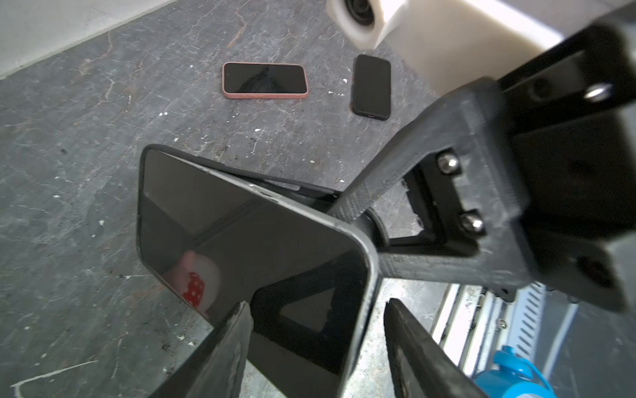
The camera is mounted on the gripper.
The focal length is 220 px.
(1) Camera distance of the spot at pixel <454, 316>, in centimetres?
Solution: 29.9 cm
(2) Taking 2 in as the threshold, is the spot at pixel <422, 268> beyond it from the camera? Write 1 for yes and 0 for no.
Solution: 1
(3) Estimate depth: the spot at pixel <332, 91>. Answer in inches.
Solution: 17.0 in
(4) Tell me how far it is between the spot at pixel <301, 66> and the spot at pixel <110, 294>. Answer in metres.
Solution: 0.433 m
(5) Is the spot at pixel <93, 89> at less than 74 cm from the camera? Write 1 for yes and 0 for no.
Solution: 1
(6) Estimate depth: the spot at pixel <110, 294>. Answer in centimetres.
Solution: 25.4 cm
